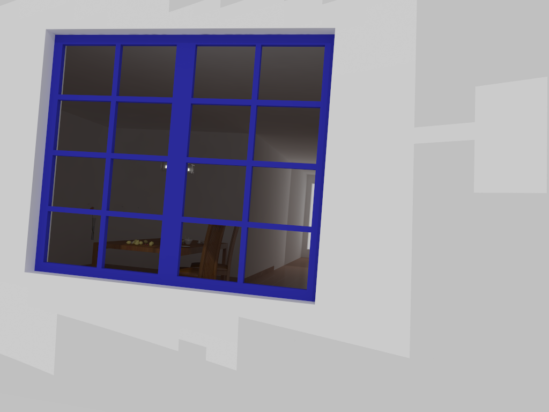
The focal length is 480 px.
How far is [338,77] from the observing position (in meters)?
2.45

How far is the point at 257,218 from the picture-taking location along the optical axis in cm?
839

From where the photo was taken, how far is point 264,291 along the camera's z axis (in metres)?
2.57

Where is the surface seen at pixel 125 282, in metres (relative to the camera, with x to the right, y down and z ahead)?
(-0.84, 0.43, 2.67)

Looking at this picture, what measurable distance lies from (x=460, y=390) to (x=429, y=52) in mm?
1652

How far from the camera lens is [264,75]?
4611mm

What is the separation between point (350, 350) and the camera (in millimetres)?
2387

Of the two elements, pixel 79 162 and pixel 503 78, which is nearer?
pixel 503 78

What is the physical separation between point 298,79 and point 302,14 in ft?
7.09

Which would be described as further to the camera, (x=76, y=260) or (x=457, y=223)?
(x=76, y=260)

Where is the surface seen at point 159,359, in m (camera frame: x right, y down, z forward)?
(-0.62, 0.83, 2.58)

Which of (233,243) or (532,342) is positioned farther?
(233,243)

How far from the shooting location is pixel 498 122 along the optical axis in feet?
7.52

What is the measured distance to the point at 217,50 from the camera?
3.98 meters

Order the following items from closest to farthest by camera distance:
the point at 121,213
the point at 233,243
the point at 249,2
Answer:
the point at 249,2 → the point at 121,213 → the point at 233,243

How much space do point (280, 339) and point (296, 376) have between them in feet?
0.65

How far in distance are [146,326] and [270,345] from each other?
27.5 inches

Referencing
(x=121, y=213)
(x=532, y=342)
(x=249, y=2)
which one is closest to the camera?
(x=532, y=342)

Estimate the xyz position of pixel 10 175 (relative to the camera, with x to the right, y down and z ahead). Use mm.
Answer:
(-1560, -179, 2810)

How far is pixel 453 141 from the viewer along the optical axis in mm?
2329

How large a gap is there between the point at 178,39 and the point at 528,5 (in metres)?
1.83

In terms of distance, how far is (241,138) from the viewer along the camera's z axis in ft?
26.1

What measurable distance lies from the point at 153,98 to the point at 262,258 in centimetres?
653
